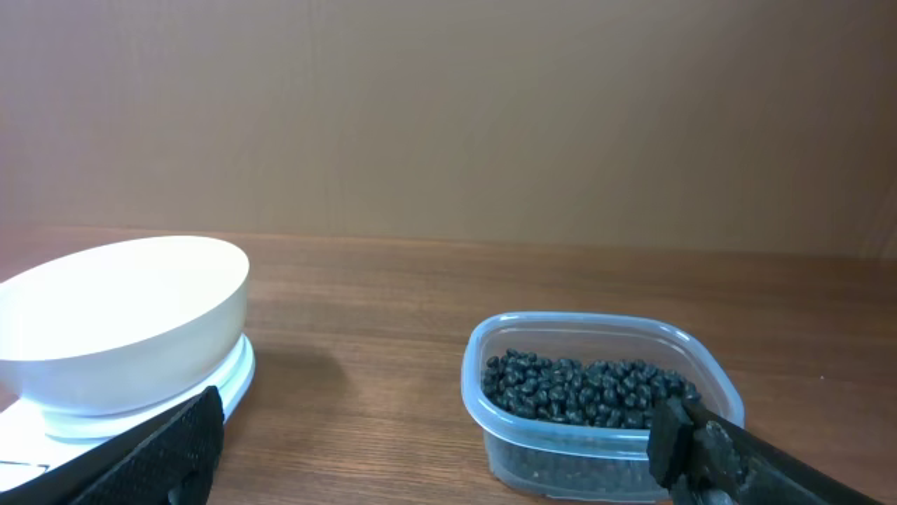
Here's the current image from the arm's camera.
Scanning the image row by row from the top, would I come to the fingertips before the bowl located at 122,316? No.
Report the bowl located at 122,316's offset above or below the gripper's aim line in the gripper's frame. Down 13.3 cm.
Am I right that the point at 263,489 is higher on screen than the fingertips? No.
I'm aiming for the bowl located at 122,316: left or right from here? Left.
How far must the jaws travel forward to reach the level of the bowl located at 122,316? 24.4 cm.
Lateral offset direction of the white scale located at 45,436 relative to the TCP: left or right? Left.
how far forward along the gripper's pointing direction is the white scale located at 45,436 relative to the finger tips 14.5 cm.
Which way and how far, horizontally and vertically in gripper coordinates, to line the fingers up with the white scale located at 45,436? Left 26.3 cm; down 16.3 cm.
